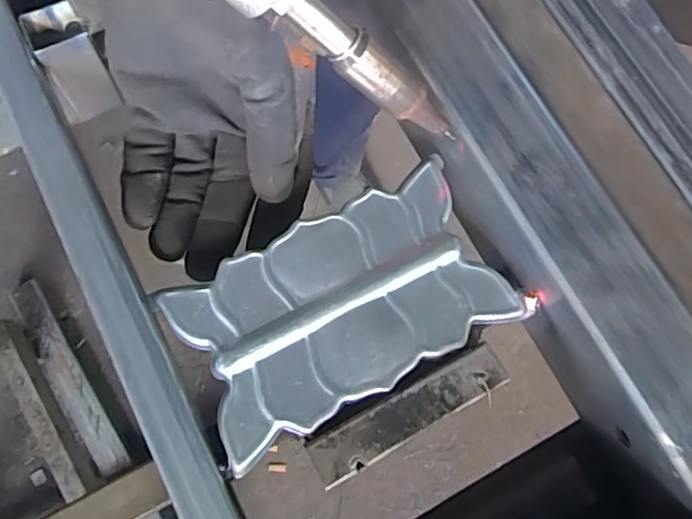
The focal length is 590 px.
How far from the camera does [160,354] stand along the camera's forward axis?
0.23 metres

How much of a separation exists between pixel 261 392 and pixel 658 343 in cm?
15.1

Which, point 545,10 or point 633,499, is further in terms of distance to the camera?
point 545,10

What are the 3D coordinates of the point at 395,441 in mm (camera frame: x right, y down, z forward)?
(19, 69, 225)

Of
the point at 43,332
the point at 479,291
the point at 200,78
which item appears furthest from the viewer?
the point at 43,332

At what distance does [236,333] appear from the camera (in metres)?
0.24

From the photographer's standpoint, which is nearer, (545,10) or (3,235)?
(545,10)

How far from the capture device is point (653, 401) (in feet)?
0.70

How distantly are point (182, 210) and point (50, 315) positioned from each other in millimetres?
890

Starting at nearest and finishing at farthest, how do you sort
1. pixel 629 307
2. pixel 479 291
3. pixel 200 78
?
pixel 629 307
pixel 479 291
pixel 200 78

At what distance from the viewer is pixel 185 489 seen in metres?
0.22

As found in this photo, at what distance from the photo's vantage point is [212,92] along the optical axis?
0.902 ft

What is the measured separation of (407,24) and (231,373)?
0.16m

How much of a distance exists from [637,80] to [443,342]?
0.507ft

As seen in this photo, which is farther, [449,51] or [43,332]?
[43,332]

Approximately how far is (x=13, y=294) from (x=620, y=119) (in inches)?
42.75

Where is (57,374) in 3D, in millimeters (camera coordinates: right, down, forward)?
(-490, 196, 1007)

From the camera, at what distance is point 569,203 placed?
233 millimetres

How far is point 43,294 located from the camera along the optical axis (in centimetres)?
104.9

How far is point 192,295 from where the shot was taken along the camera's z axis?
242 mm

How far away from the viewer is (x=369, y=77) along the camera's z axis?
205 millimetres

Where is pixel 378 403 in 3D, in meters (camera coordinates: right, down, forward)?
(0.013, 0.056, 0.229)

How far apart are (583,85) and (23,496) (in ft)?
3.58
